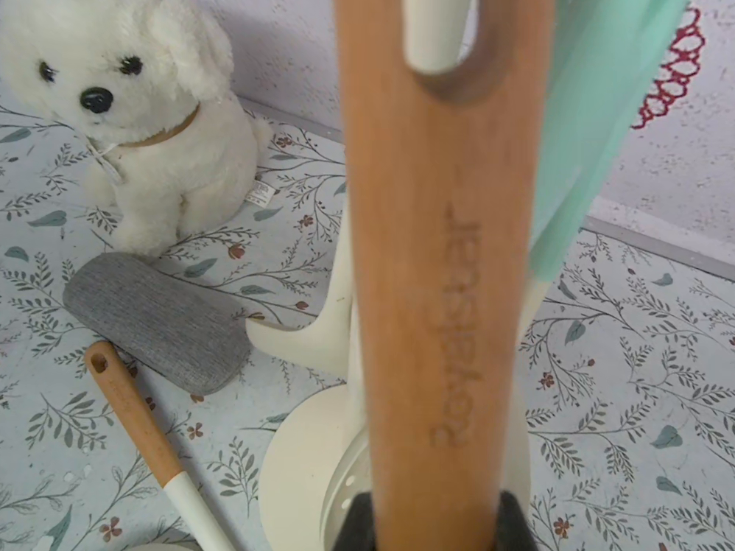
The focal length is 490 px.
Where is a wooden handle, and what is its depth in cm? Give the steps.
Location: (108, 370)
Endpoints: (93, 344), (173, 478)
Apparent size = √((173 - 93)² + (478 - 344)²) = 156 px
Physical size ≈ 12.1 cm
Distance = focal length × physical size / apparent size = 490 × 12.1 / 156 = 38.0 cm
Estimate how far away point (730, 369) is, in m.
0.505
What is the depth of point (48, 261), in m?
0.451
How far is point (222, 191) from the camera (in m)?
0.485
